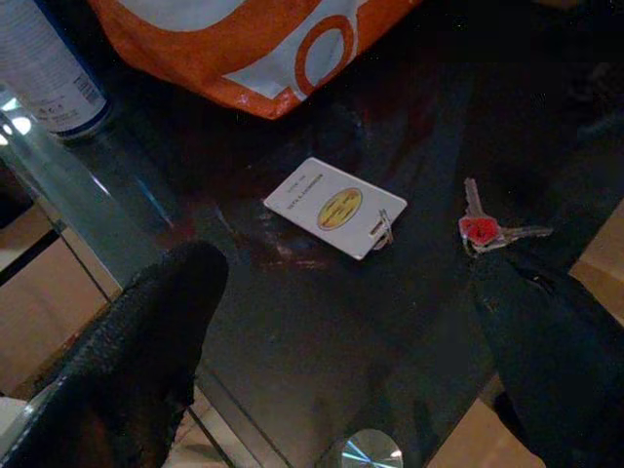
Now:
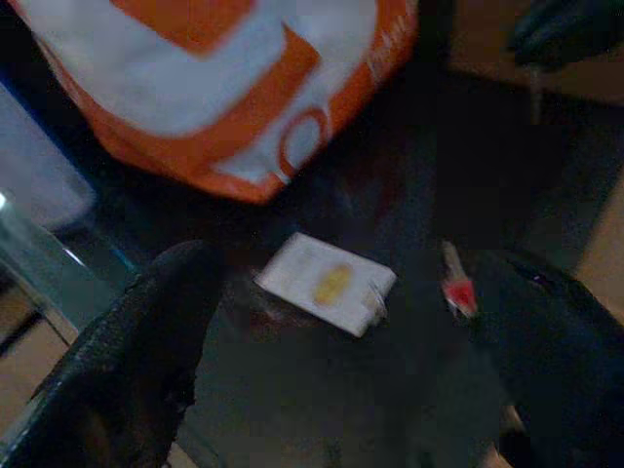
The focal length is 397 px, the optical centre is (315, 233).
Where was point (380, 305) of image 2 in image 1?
[387, 231]
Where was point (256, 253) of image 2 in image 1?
[265, 173]
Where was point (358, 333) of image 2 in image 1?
[359, 257]
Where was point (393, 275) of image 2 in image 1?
[404, 202]
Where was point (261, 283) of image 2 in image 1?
[268, 203]
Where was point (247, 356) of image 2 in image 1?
[246, 273]
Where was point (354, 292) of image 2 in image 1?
[361, 218]
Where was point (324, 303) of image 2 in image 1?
[328, 226]
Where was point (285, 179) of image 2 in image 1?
[301, 96]
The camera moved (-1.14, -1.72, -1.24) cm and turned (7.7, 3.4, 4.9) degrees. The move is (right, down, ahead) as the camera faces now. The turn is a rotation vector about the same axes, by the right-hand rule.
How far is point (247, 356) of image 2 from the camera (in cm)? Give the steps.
Same point in image 1: (246, 273)
Lens distortion: small
Corrected for the turn = (246, 273) rotated by (-7.7, -3.4, -4.9) degrees = (226, 336)
Shift in x = 226 − 247 = -21 px
Pixels from centre = 226 − 315 = -89 px
Depth = (focal length × move right − pixels from centre × move ahead) ÷ shift = (397 × (-1.14) − (-89) × (-1.24)) ÷ (-21) = (-452.58 − 110.36) ÷ (-21) = -562.94 ÷ (-21) = 26.8 cm
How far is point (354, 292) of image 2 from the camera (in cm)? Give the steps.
Same point in image 1: (361, 218)
Lens distortion: small
Corrected for the turn = (361, 218) rotated by (-7.7, -3.4, -4.9) degrees = (338, 268)
Shift in y = 268 − 292 = -24 px
Pixels from centre = 268 − 233 = 35 px
Depth = (focal length × move down − pixels from centre × move ahead) ÷ shift = (397 × (-1.72) − 35 × (-1.24)) ÷ (-24) = (-682.84 − (-43.4)) ÷ (-24) = -639.44 ÷ (-24) = 26.6 cm
